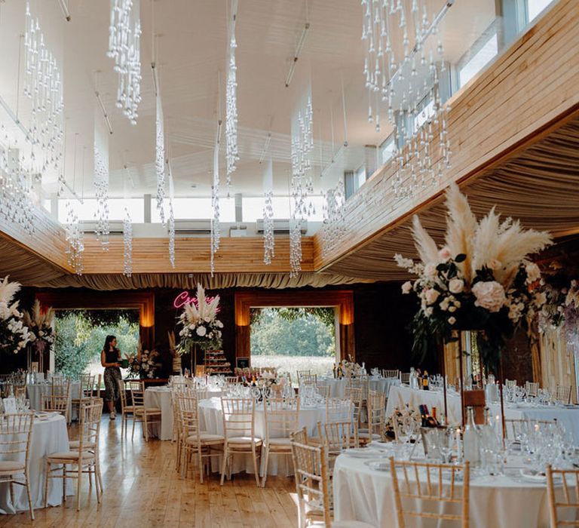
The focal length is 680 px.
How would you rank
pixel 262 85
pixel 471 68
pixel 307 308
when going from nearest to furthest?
pixel 471 68, pixel 262 85, pixel 307 308

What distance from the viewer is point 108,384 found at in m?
15.6

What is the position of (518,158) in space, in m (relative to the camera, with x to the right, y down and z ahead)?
(1.96, -0.90, 5.84)

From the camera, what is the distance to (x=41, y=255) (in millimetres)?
12242

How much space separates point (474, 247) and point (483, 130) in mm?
2060

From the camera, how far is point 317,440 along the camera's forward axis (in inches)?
326

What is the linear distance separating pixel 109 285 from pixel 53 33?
9.19 m

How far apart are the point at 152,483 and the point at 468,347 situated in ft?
27.1

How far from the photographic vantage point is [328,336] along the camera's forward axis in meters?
19.1

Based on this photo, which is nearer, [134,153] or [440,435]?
[440,435]

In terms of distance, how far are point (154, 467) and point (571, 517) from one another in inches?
260

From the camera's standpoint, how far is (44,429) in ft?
24.0

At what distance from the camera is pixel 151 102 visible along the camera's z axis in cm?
1070

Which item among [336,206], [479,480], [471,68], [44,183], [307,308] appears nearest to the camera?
[479,480]

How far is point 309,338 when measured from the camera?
19172 millimetres

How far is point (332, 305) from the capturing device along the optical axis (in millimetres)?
18531

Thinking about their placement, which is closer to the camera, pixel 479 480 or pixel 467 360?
pixel 479 480

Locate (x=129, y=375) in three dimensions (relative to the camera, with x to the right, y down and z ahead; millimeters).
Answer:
(-4281, 2972, 18203)

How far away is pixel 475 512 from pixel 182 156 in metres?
11.3

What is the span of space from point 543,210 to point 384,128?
14.3 feet

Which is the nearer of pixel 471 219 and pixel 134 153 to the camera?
pixel 471 219

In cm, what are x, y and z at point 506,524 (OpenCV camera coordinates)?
(125, 151, 394)

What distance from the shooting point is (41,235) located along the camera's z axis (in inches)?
483
